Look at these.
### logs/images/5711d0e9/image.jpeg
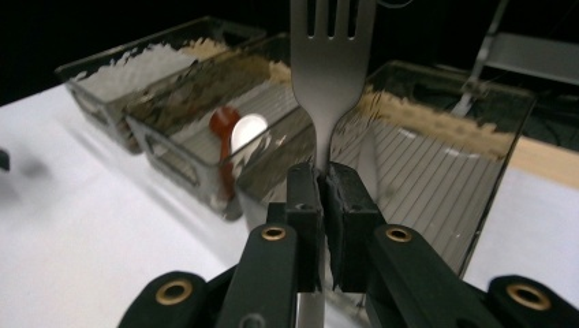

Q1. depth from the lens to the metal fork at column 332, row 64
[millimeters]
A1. ~93 mm

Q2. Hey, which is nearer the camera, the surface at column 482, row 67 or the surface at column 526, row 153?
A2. the surface at column 526, row 153

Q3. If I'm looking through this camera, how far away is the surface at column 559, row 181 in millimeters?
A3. ~315 mm

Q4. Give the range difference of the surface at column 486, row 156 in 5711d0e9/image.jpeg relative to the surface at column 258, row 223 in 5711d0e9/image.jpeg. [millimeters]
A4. ~105 mm

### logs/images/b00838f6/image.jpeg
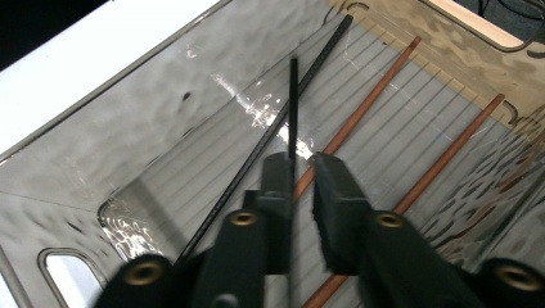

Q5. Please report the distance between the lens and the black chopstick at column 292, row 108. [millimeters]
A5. ~195 mm

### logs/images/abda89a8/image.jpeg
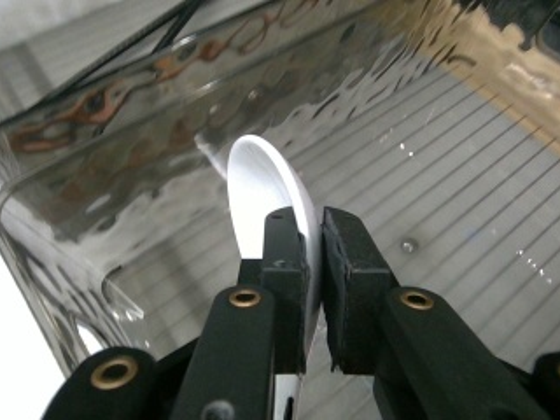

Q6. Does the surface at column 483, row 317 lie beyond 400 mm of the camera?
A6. no

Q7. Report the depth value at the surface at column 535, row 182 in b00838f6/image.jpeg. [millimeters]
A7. ~101 mm

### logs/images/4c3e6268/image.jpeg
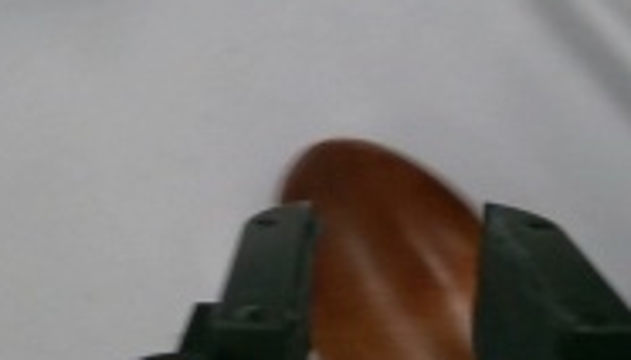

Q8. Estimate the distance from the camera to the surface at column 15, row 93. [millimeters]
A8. ~188 mm

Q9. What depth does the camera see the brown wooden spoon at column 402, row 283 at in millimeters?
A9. ~113 mm

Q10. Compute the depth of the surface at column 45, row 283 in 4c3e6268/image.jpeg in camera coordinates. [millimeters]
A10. ~160 mm

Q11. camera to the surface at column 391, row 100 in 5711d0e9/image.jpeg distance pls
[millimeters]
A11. ~377 mm

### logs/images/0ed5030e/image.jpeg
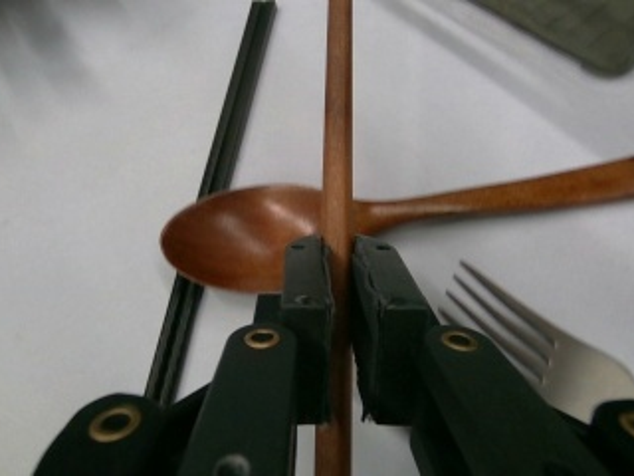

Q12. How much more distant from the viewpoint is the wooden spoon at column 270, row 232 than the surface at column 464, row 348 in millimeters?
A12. ~80 mm

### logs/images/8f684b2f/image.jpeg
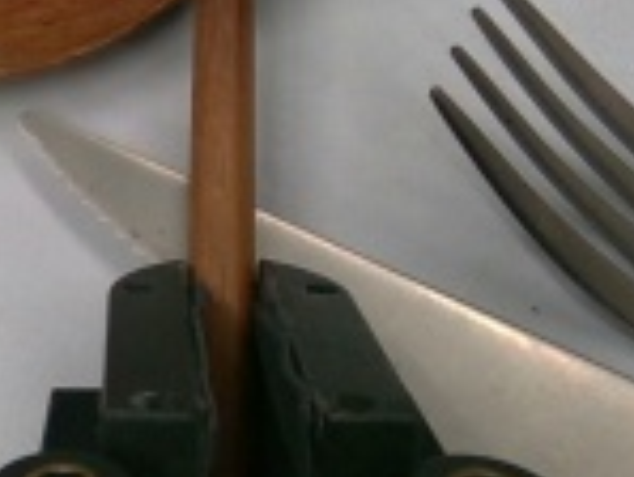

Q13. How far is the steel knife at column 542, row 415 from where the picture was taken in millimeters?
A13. ~110 mm

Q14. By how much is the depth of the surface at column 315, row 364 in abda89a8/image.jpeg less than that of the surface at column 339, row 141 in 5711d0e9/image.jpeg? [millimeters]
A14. 179 mm

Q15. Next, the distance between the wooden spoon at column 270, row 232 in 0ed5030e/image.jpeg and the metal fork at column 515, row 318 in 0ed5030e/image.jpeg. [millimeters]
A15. ~82 mm

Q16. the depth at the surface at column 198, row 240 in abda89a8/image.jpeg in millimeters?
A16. ~182 mm

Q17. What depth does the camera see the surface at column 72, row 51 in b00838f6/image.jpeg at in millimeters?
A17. ~231 mm

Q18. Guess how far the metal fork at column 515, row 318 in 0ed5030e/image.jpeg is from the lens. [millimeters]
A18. ~135 mm

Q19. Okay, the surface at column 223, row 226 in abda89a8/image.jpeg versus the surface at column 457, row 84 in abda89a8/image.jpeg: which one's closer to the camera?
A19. the surface at column 223, row 226 in abda89a8/image.jpeg

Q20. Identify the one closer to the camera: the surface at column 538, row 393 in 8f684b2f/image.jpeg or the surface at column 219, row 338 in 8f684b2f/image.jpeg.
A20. the surface at column 219, row 338 in 8f684b2f/image.jpeg

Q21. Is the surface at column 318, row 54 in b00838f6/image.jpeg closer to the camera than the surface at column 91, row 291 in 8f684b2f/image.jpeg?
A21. no

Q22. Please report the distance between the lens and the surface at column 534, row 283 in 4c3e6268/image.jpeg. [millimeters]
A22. ~76 mm

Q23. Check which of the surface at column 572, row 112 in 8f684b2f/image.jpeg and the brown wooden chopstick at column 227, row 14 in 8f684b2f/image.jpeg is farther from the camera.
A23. the surface at column 572, row 112 in 8f684b2f/image.jpeg

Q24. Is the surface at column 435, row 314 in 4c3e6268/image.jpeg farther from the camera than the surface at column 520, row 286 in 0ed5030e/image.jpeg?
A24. no

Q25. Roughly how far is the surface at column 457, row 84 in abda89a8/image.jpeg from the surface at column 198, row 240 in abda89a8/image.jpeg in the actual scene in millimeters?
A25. ~182 mm

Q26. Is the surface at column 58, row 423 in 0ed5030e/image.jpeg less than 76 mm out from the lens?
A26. no

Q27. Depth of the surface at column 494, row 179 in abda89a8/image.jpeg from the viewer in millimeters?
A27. ~204 mm

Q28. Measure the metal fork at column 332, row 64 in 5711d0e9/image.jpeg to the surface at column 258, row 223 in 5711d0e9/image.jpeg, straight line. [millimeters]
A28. ~160 mm

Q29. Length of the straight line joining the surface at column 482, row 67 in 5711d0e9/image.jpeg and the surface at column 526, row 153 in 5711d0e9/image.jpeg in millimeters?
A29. ~1324 mm

